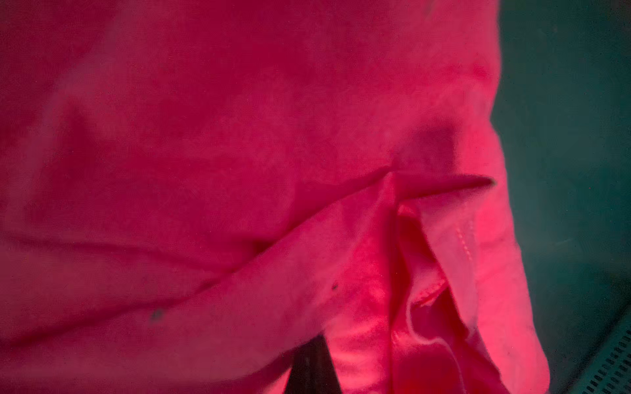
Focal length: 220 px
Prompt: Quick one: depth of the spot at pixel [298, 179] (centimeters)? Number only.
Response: 7.5

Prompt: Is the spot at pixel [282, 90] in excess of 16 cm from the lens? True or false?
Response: false

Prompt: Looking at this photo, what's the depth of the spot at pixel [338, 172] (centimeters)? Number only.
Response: 7.7

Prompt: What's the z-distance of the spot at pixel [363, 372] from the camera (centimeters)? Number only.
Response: 9.7

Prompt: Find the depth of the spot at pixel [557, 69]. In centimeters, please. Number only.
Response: 10.5

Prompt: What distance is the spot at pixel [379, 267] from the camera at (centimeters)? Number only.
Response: 9.3

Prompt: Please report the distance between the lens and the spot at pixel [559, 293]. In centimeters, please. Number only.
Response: 20.2

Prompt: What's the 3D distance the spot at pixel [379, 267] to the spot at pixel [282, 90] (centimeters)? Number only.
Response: 7.3

